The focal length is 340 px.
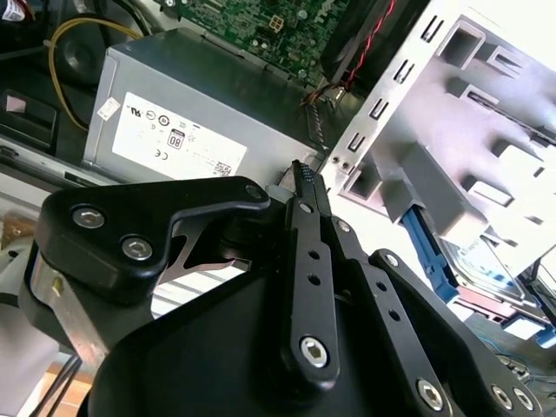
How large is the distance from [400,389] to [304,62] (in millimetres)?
305

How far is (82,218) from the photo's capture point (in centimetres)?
7.4

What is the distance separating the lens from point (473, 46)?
0.286 m

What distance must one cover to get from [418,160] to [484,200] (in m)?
0.106

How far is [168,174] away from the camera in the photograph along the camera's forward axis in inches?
8.91

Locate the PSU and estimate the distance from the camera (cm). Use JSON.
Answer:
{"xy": [190, 112], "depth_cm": 20.5}

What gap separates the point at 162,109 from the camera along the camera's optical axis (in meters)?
0.204

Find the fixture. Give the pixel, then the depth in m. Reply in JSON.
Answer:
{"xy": [452, 104], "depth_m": 0.343}

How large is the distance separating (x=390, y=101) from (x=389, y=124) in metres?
0.188

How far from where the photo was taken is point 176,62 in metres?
0.223

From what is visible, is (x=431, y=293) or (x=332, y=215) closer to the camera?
(x=431, y=293)

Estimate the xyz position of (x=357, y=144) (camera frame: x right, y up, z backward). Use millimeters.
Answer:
(46, 35, -196)

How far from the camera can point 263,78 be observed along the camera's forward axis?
0.301m

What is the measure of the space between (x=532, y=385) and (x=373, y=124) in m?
2.422

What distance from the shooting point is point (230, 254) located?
10.9 centimetres

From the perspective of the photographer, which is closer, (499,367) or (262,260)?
(499,367)

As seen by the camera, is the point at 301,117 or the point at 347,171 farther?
the point at 301,117

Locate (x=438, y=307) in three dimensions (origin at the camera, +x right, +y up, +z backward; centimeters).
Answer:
(4.6, -2.9, -9.8)

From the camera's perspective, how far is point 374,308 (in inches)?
3.26
